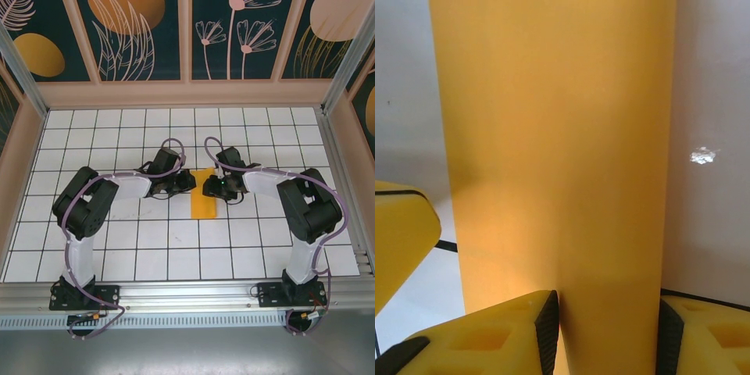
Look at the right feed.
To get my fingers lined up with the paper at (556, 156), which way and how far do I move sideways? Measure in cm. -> Should be 1.4 centimetres to the left.
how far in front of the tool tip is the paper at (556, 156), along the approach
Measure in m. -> Approximately 0.008 metres.
